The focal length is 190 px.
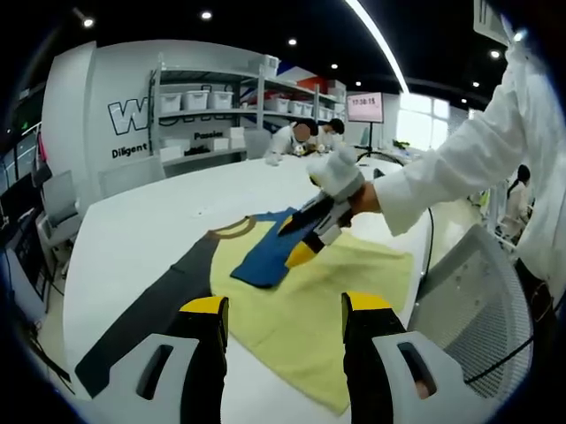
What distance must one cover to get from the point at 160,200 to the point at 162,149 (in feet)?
4.801

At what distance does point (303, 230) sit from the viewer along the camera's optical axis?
463 mm

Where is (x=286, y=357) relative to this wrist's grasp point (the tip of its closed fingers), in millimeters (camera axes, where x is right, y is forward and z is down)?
(2, 61, 134)

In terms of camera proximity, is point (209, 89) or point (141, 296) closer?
point (141, 296)

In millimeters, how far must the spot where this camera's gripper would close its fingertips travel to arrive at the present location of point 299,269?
226

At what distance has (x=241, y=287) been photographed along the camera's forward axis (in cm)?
29.2

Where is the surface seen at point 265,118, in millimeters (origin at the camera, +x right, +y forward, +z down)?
(-415, 3275, -1789)

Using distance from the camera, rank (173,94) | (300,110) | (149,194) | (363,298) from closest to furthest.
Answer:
(363,298)
(149,194)
(173,94)
(300,110)

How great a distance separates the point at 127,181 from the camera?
30.56 inches

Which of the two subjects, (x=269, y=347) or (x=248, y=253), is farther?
(x=248, y=253)

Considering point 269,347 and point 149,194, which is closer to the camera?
point 269,347

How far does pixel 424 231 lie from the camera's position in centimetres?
46.3

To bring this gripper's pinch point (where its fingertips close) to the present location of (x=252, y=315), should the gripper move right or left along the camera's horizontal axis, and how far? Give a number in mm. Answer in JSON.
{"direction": "left", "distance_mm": 49}

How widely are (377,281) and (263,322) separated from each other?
0.218m

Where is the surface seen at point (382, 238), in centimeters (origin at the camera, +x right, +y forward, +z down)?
(24.7, 44.0, 6.8)

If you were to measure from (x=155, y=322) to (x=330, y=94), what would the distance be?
17.991 feet

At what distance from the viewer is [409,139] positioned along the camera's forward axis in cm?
431.5

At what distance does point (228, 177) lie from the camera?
35.22 inches

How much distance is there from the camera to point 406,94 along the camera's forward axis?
3905 mm

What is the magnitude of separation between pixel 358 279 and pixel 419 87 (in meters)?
6.012

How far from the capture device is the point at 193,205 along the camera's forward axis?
0.589 metres

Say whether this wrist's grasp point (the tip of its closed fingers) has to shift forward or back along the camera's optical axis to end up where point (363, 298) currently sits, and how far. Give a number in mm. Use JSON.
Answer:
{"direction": "back", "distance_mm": 27}

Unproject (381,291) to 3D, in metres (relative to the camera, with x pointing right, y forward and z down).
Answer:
(0.168, 0.283, 0.141)

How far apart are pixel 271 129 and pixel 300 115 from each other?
2.223 ft

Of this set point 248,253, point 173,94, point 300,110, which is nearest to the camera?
point 248,253

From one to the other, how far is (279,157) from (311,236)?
1.160 meters

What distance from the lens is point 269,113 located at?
258.9 cm
